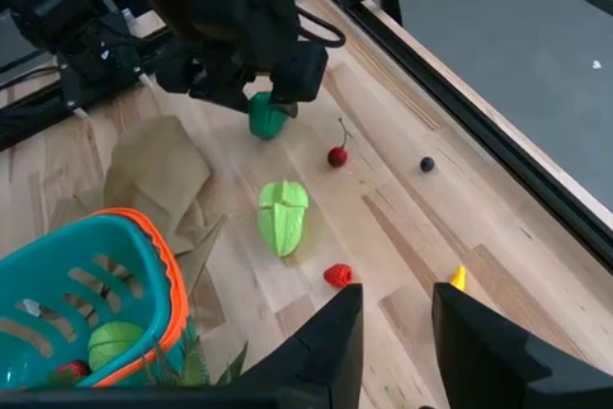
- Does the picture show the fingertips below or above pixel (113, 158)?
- Below
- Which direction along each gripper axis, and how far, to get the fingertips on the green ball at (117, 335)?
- Left: 23.3 centimetres, down: 16.3 centimetres, forward: 21.5 centimetres
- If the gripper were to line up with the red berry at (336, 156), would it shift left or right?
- Left
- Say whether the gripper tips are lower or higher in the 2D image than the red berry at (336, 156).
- Lower
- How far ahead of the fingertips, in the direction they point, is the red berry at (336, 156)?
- 36.4 centimetres
